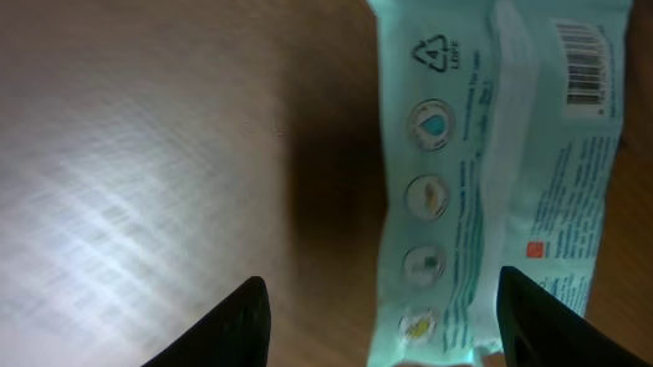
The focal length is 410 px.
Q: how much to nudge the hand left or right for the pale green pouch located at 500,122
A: Right by 1.3 inches.
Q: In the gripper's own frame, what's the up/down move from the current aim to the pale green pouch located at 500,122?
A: Up by 1.4 inches.
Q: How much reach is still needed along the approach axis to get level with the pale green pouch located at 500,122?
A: Roughly 1.1 inches.
